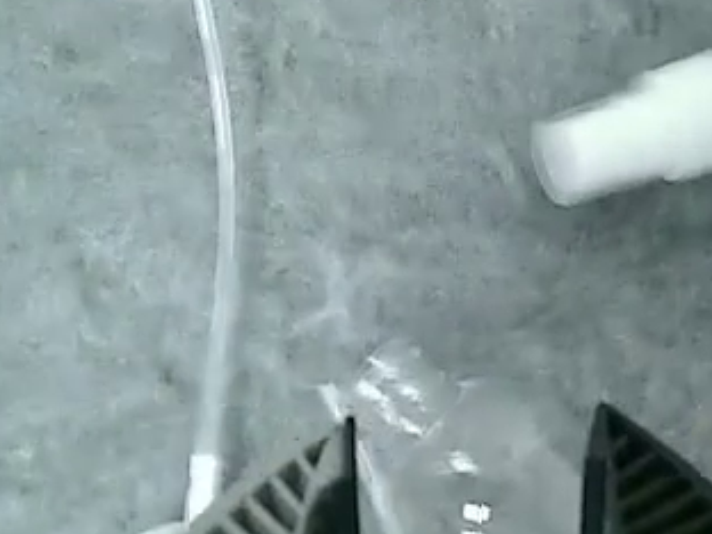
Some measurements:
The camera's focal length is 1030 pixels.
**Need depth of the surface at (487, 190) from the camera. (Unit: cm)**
21.0 cm.

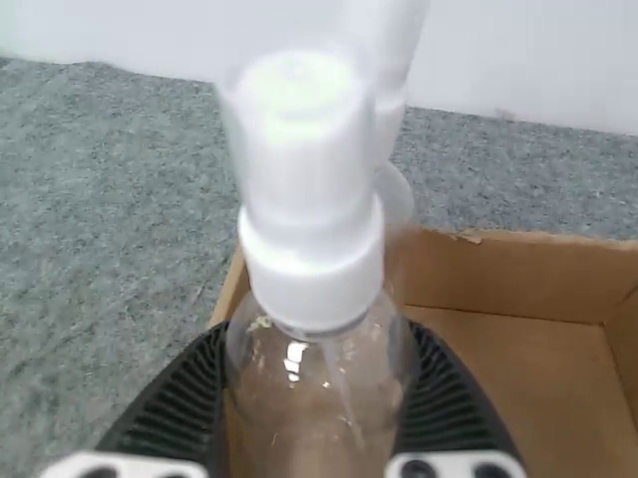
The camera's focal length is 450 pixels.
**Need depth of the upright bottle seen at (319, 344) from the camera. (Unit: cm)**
8.8 cm.

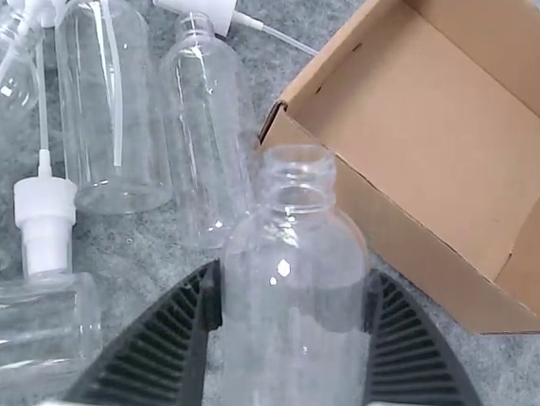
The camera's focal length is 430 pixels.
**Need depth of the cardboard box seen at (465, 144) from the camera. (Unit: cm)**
26.6 cm.

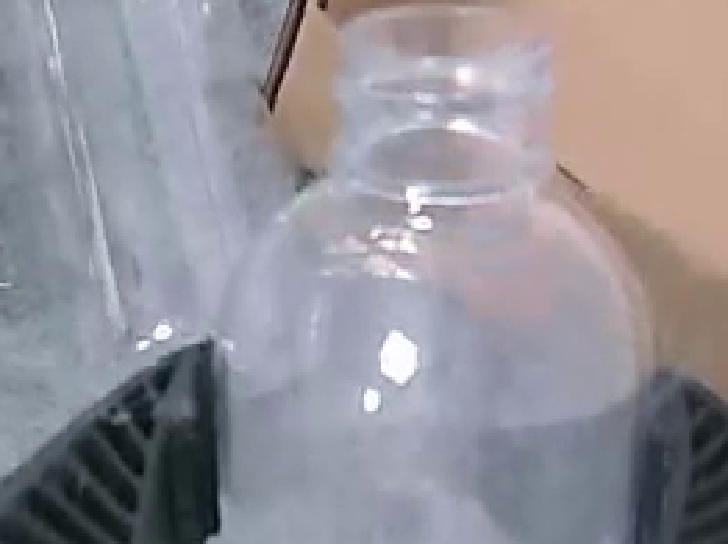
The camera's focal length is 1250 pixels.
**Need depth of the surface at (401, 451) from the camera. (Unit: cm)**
11.9 cm.

